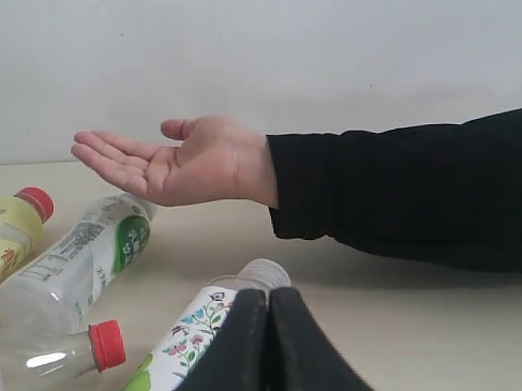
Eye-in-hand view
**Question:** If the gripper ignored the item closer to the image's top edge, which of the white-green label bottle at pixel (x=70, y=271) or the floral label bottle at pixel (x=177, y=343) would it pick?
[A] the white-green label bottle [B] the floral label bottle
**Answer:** [B]

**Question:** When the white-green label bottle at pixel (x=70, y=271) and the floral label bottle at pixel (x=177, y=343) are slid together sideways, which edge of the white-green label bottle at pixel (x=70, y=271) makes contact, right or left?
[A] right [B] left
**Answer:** [A]

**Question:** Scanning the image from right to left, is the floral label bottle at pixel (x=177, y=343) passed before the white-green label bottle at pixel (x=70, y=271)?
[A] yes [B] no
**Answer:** [A]

